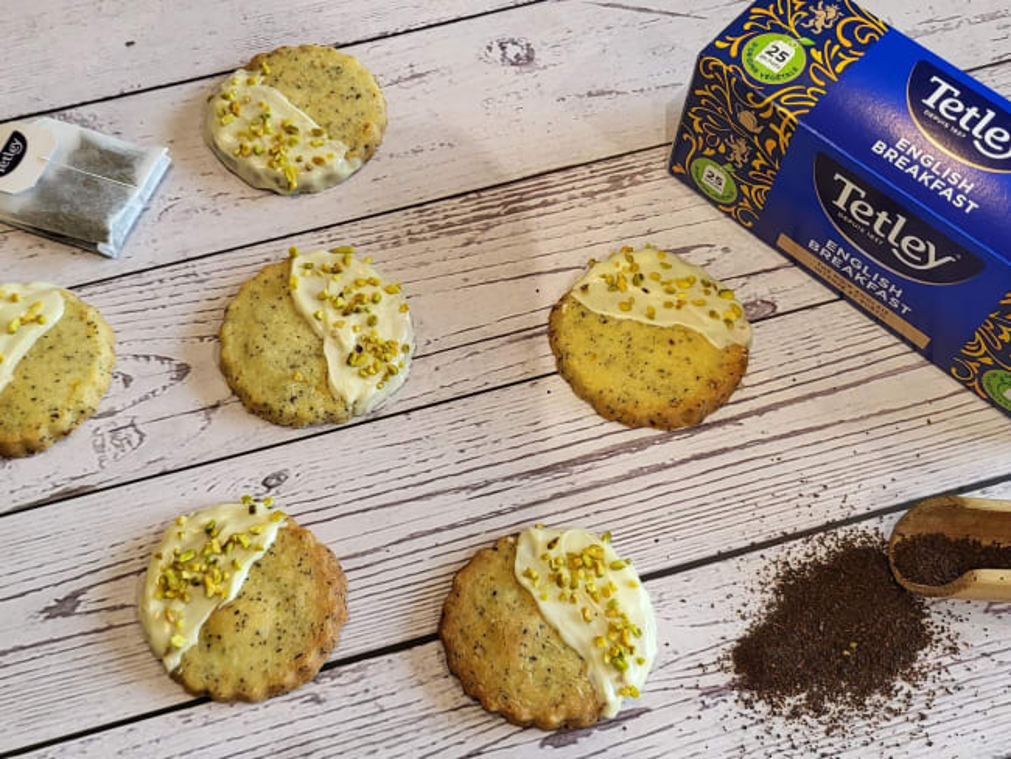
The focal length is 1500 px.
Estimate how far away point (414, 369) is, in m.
0.488
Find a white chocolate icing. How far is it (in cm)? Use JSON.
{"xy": [594, 607], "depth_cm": 44.8}
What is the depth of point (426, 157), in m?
0.518
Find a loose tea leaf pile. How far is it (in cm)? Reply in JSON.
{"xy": [834, 635], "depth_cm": 45.7}
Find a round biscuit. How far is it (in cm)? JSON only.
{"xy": [641, 367], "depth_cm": 47.6}
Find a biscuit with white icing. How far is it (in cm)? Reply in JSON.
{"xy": [535, 636], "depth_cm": 44.6}
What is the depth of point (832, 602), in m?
0.461
